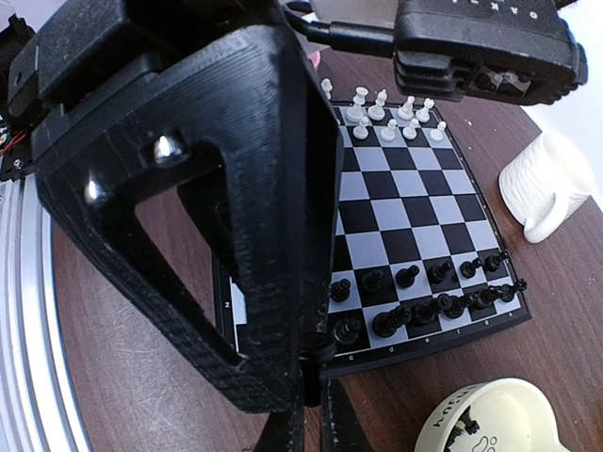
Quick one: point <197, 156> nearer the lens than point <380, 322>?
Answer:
yes
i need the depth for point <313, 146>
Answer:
~10.3 cm
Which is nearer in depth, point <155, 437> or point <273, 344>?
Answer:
point <273, 344>
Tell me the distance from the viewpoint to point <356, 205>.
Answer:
~28.0 cm
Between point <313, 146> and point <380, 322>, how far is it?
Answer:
~16.2 cm
